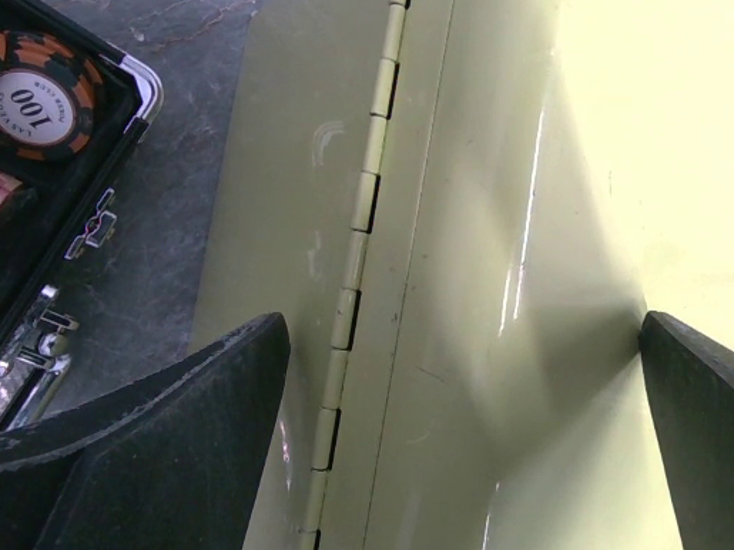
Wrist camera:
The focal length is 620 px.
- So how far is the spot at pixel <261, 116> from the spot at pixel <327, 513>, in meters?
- Roughly 0.149 m in a straight line.
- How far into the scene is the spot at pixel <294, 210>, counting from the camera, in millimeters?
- The spot at pixel <294, 210> sits about 174 mm away.
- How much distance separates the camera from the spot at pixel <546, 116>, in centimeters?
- Around 11.6 cm.
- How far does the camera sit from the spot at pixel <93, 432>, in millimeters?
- Somewhere near 86 mm.
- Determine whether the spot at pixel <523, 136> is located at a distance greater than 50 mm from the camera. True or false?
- True
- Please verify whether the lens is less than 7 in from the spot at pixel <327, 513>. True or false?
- True
